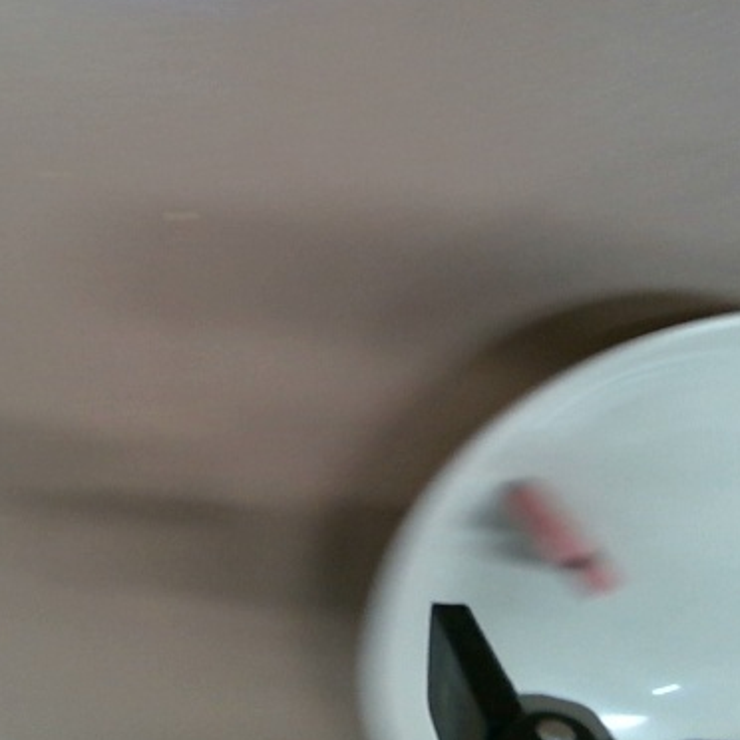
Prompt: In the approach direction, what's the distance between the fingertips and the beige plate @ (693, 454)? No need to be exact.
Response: 6 centimetres

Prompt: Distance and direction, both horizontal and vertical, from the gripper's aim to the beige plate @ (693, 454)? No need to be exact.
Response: right 14 centimetres and up 2 centimetres

